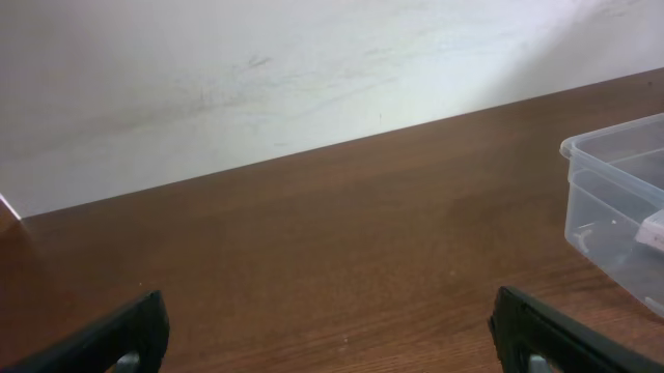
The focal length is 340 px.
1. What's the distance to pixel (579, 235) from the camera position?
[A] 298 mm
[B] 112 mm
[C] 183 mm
A
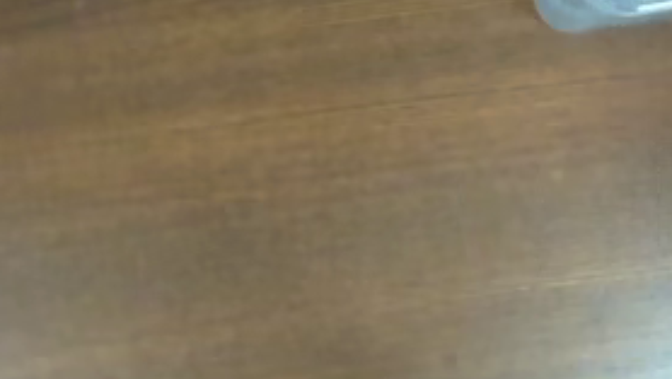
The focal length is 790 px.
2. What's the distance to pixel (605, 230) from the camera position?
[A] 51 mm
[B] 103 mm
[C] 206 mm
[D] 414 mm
D
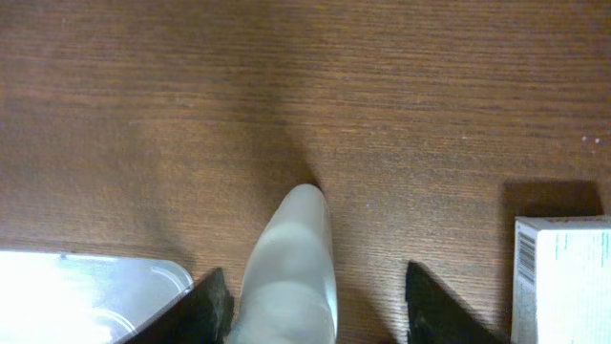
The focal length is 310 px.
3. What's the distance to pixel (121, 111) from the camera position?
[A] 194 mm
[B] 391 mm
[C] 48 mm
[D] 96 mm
A
